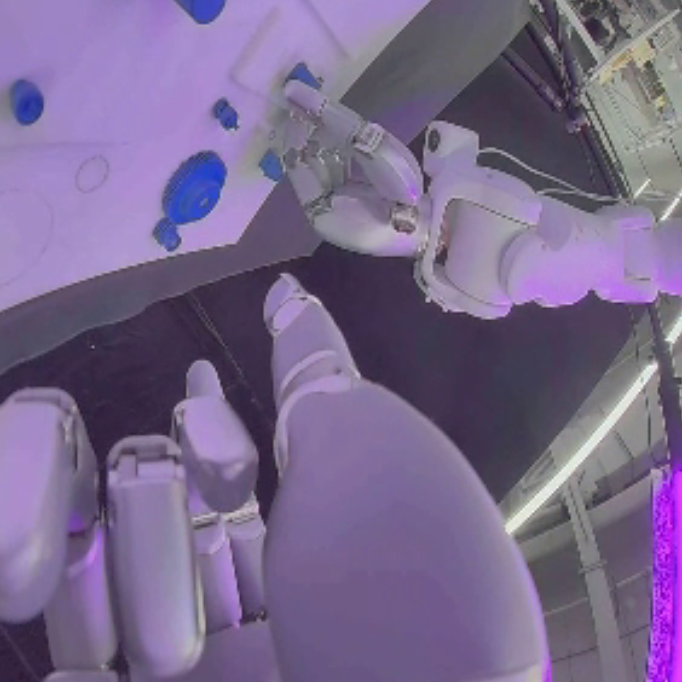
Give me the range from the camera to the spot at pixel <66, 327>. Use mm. Around 244 millimetres.
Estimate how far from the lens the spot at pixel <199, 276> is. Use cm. Around 43.1 centimetres.
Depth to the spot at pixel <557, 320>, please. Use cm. Around 114.5 centimetres.
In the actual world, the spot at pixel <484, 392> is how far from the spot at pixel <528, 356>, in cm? Around 21.6 centimetres.
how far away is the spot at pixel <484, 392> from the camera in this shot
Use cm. Around 115.2 centimetres.
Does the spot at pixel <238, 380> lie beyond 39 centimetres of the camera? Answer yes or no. Yes.
